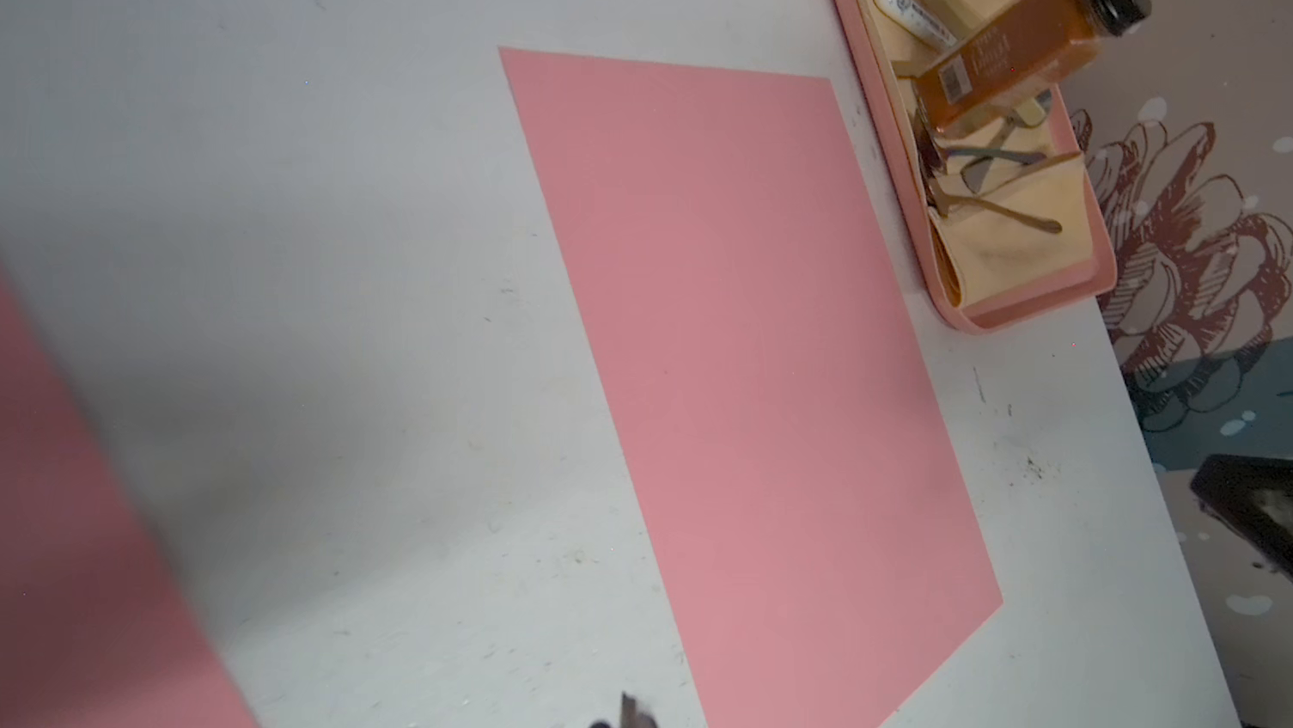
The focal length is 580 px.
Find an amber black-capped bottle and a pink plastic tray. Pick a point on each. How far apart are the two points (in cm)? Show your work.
Amber black-capped bottle: at (1043, 36), depth: about 31.5 cm
Pink plastic tray: at (1082, 280), depth: about 42.9 cm
Difference across the image: about 15.1 cm
Depth difference = 42.9 - 31.5 = 11.4 cm
Total distance = sqrt(difference across the image^2 + depth difference^2) = sqrt(15.1^2 + 11.4^2) = 18.9 cm
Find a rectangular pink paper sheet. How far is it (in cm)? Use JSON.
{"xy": [734, 280], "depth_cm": 26.4}
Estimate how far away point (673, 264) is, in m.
0.25
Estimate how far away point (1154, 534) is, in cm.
44.2
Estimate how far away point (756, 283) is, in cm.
27.1
